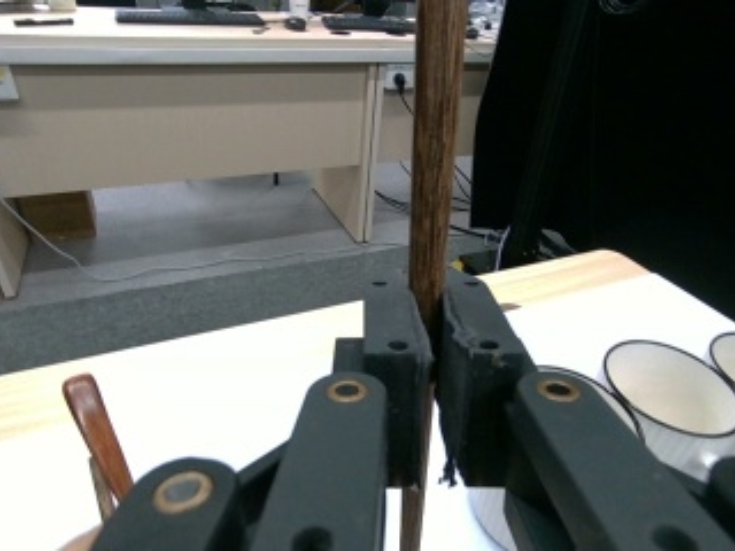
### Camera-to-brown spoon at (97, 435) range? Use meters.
Depth: 0.27 m.

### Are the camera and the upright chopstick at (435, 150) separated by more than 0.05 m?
yes

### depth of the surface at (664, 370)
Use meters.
Looks like 0.36 m.

